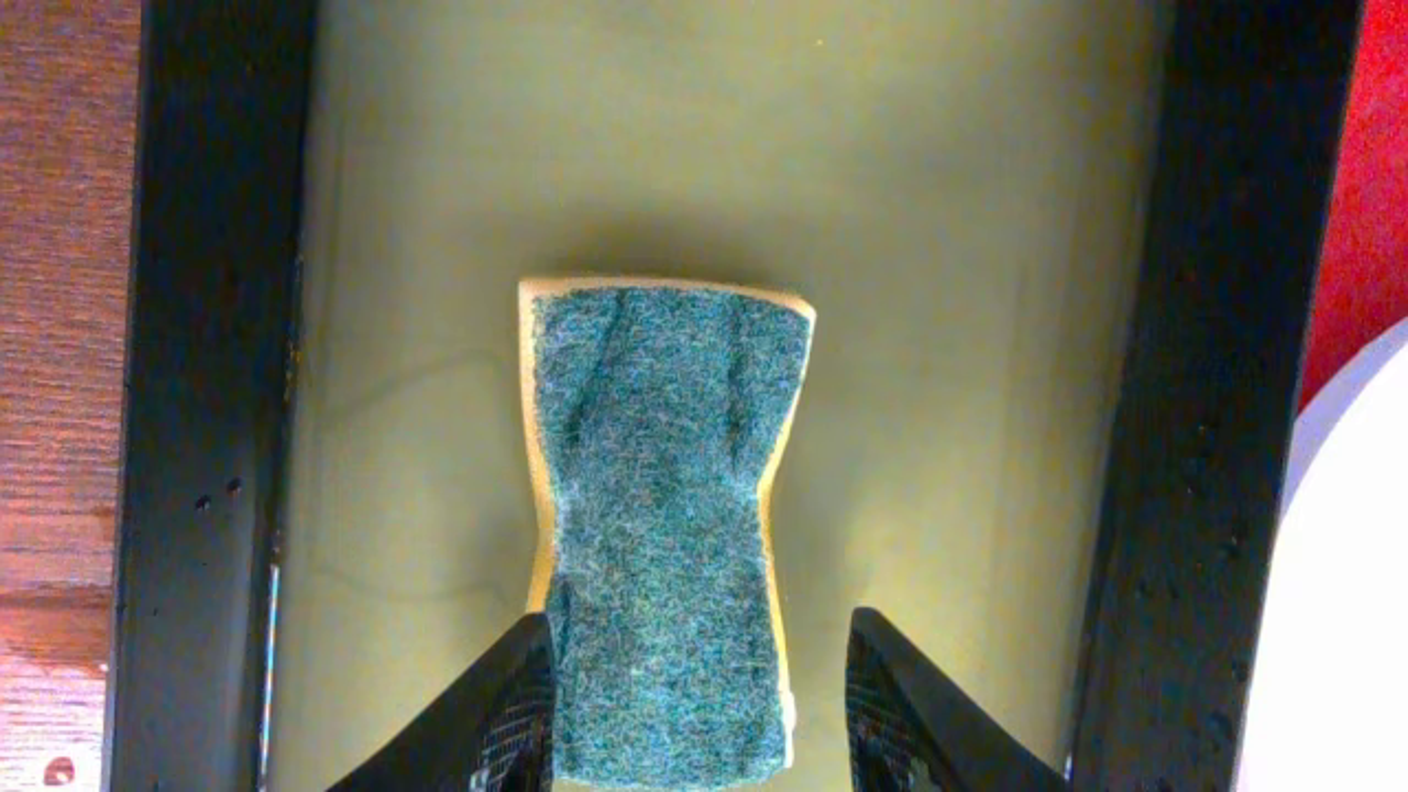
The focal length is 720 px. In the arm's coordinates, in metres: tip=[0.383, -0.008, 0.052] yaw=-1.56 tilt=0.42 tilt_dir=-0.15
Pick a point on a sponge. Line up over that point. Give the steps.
Sponge: at (663, 361)
Spot straight below the gripper: (685, 578)
Offset right in the image ~ -0.005 m
Offset up in the image ~ 0.038 m
Image right, in the arm's axes = (cos(yaw), sin(yaw)) = (cos(-1.56), sin(-1.56)) = (0.011, -1.000)
Image up, in the arm's axes = (-sin(yaw), cos(yaw)) = (1.000, 0.011)
Move = offset right * image right + offset up * image up = -0.005 * (0.011, -1.000) + 0.038 * (1.000, 0.011) = (0.038, 0.005) m
Goal = tip + move = (0.383, -0.008) + (0.038, 0.005) = (0.421, -0.003) m
Length of the move = sqrt(0.038**2 + 0.005**2) = 0.038 m
Lined up before the move (within 0.02 m)? 0.038 >= 0.02, so no
